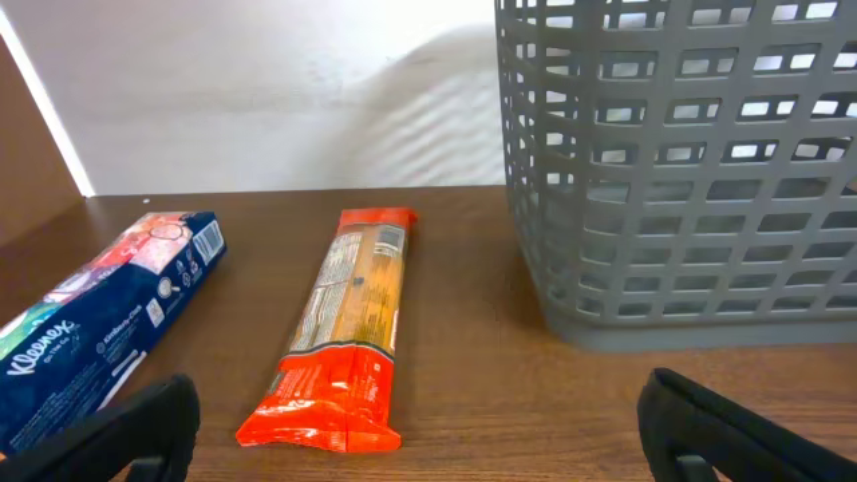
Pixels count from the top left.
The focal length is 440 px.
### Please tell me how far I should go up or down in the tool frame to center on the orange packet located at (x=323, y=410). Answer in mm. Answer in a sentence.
The up/down offset of the orange packet located at (x=323, y=410) from the tool axis, in gripper coordinates, is 133 mm down.

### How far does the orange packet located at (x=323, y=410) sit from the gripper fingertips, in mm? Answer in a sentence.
The gap from the gripper tips to the orange packet is around 189 mm.

